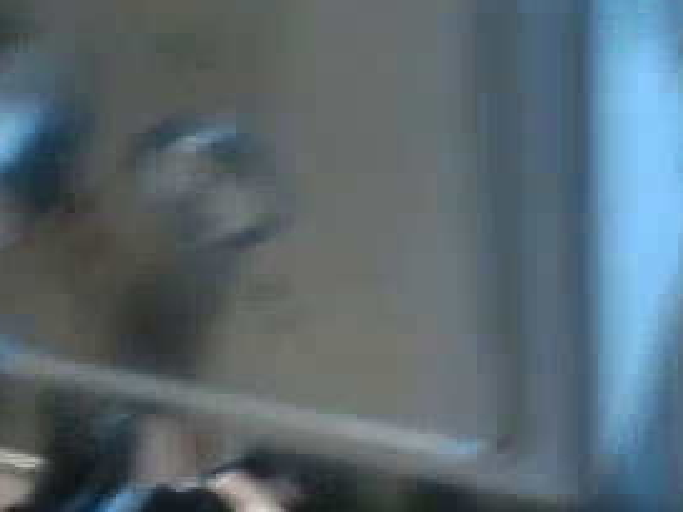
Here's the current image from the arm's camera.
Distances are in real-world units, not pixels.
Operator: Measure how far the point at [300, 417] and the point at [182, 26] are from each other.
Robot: Approximately 6.2 cm.
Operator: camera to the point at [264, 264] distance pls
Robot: Around 19.8 cm.
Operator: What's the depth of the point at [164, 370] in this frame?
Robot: About 21.9 cm.
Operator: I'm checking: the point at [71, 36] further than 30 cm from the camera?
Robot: no
